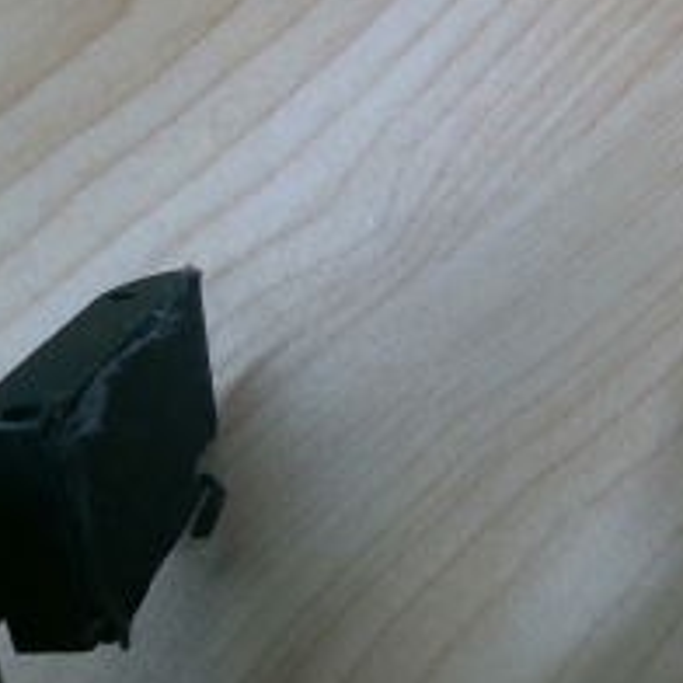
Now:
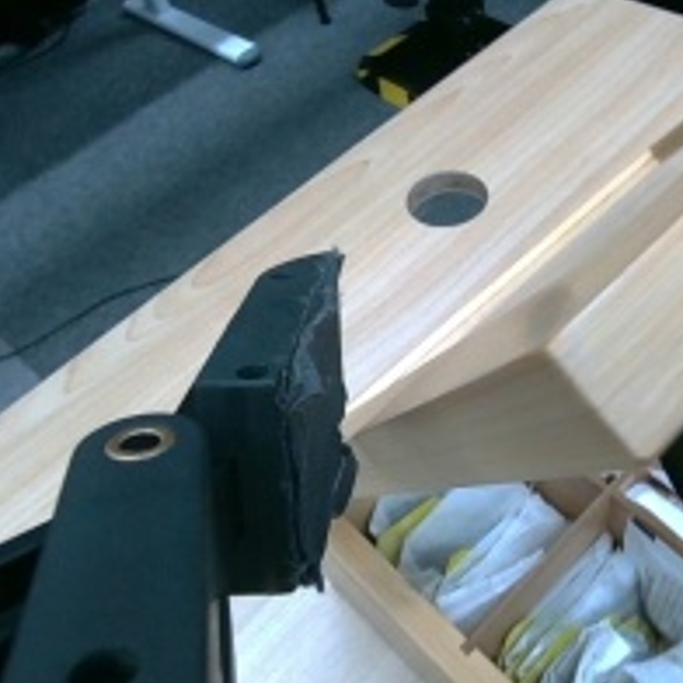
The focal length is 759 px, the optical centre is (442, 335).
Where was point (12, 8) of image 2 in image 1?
out of view
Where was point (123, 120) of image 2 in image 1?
out of view
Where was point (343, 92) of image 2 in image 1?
out of view
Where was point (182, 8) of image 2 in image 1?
out of view
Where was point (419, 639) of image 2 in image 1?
out of view
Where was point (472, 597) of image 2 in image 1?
out of view
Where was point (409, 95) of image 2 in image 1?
out of view
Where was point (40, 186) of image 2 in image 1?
out of view
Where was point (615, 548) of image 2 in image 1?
out of view
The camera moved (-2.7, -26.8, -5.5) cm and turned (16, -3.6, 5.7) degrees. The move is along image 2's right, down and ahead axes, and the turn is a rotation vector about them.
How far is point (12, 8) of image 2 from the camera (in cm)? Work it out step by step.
In image 1: out of view, so can't triangulate
Depth ≈ 195.1 cm
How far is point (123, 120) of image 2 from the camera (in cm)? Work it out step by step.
In image 1: out of view, so can't triangulate
Depth ≈ 172.5 cm
